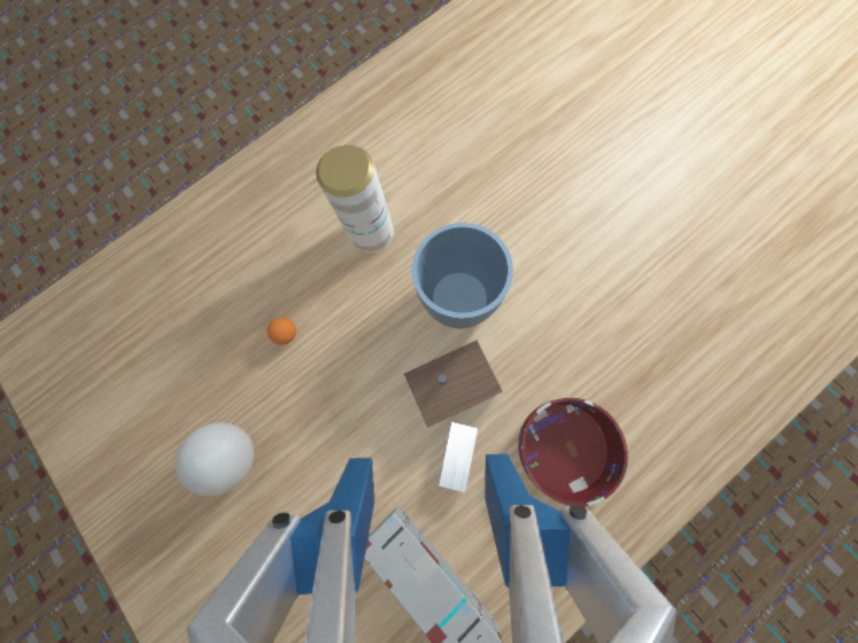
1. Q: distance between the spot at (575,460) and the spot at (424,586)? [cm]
19.0 cm.
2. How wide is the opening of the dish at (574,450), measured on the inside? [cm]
9.3 cm.
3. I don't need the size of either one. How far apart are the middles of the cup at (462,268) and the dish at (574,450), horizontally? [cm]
19.4 cm.
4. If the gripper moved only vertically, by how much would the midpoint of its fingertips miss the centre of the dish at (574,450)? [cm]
12.6 cm.
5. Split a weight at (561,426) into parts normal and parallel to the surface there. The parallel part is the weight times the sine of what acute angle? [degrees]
0°.
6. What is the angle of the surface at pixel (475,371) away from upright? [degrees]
90°.
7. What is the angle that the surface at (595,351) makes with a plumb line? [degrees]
90°.
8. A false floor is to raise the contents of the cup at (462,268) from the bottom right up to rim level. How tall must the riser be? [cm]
9.4 cm.
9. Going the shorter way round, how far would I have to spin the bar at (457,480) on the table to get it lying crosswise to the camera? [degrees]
77°.
